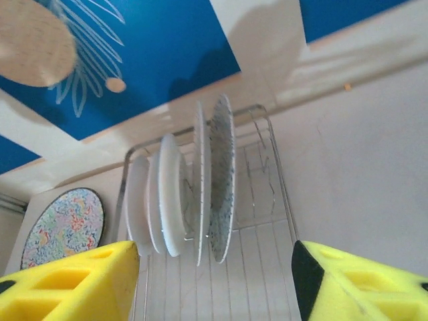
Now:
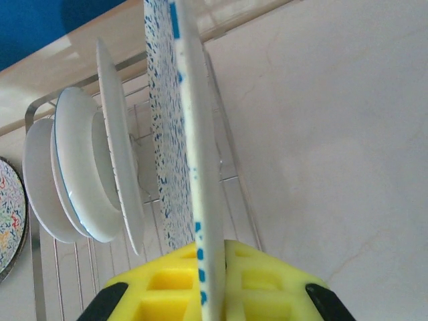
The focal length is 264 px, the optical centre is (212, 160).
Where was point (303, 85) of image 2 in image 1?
[349, 153]
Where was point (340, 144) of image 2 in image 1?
[384, 204]
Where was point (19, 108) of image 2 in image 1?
[116, 153]
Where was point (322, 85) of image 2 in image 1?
[366, 154]
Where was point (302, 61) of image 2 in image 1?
[349, 134]
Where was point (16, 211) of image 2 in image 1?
[93, 234]
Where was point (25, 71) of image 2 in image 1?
[131, 126]
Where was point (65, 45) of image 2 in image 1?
[164, 110]
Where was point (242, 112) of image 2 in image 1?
[294, 170]
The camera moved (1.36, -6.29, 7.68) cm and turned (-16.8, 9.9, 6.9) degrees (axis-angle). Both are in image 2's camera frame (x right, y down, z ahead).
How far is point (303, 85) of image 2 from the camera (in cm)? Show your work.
In image 1: (349, 153)
Lens distortion: small
Corrected for the turn = (349, 153) rotated by (16.8, -9.9, -6.9) degrees = (295, 62)
Parallax in y = 62 − 85 = -23 px
Pixels from centre = 62 − 160 = -98 px
Depth = (focal length × move down − pixels from centre × move ahead) ÷ parallax = (264 × (-6.29) − (-98) × 7.68) ÷ (-23) = (-1660.56 − (-752.64)) ÷ (-23) = -907.92 ÷ (-23) = 39.5 cm
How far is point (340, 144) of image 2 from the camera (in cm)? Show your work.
In image 1: (384, 204)
Lens distortion: small
Corrected for the turn = (384, 204) rotated by (16.8, -9.9, -6.9) degrees = (325, 109)
Parallax in y = 109 − 144 = -35 px
Pixels from centre = 109 − 160 = -51 px
Depth = (focal length × move down − pixels from centre × move ahead) ÷ parallax = (264 × (-6.29) − (-51) × 7.68) ÷ (-35) = (-1660.56 − (-391.68)) ÷ (-35) = -1268.88 ÷ (-35) = 36.3 cm
